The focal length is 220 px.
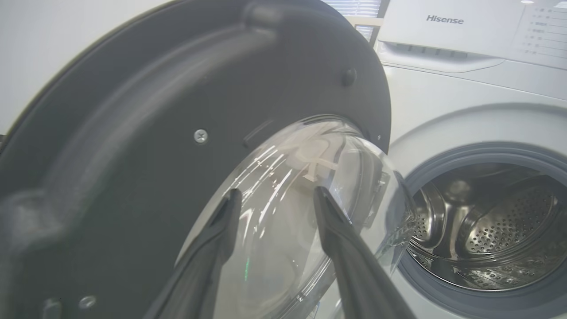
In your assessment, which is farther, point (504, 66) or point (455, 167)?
point (455, 167)

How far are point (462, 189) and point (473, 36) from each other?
0.818ft

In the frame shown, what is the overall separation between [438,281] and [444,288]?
0.056 ft

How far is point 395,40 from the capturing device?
0.36 meters

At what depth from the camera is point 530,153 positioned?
302 millimetres

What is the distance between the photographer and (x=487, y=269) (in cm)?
38.3

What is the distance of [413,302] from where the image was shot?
0.43 m

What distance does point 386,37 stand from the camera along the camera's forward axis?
364mm

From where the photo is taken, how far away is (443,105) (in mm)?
343

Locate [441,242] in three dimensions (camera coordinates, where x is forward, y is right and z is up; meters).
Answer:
(0.420, 0.309, -0.171)

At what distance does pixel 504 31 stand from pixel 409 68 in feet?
0.42

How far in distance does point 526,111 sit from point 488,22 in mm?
139

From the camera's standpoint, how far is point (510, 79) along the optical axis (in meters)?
0.30

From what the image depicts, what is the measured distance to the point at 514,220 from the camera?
349mm

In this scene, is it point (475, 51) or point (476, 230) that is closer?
point (475, 51)

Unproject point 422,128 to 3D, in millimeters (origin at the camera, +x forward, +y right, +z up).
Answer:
(370, 236, 44)

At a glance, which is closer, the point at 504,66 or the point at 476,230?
the point at 504,66

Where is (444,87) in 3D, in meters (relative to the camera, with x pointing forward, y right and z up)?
(0.339, 0.254, 0.106)

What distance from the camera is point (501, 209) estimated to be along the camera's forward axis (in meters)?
0.36

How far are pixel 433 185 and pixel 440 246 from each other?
13.1 cm

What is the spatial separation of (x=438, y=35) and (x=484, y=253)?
38.9cm
